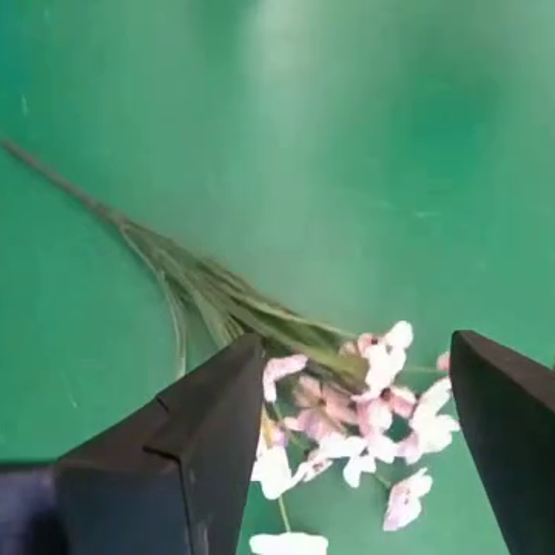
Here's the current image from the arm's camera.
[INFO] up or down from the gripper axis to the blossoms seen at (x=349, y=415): down
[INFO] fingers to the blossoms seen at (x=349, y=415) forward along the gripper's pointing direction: 114 mm
